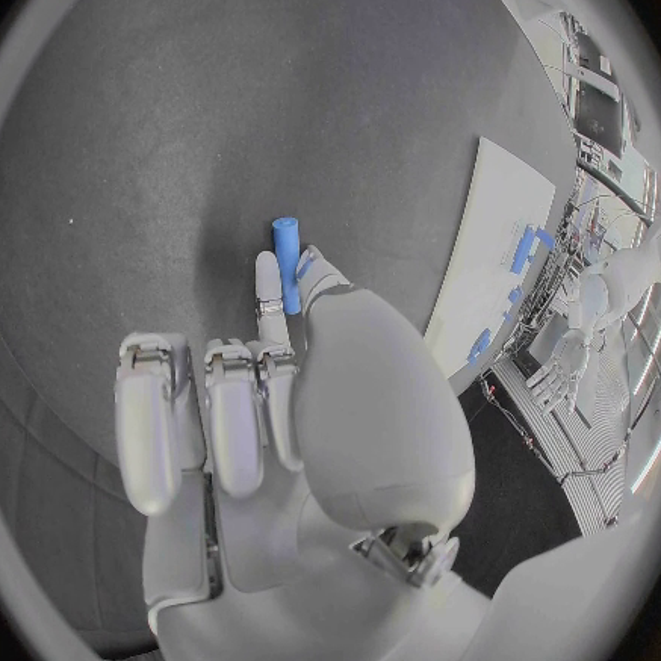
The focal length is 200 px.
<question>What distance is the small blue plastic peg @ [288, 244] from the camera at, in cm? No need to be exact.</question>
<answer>11 cm.</answer>
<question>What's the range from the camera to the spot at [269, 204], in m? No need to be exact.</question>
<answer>0.11 m.</answer>
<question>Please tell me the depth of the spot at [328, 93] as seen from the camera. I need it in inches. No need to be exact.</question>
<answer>3 in.</answer>
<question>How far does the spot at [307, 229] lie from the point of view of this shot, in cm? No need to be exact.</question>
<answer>12 cm.</answer>
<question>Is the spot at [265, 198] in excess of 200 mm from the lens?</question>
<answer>No.</answer>
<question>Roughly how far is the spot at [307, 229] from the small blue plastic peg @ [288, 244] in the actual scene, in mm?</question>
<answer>18 mm.</answer>
